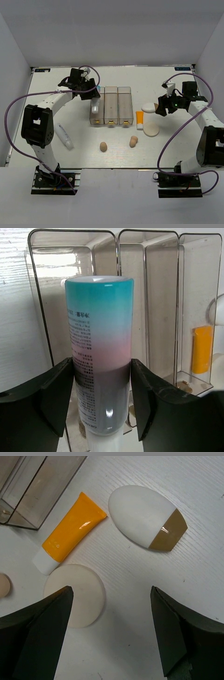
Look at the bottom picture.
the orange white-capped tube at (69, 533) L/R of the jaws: Left.
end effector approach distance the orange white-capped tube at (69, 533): 10 centimetres.
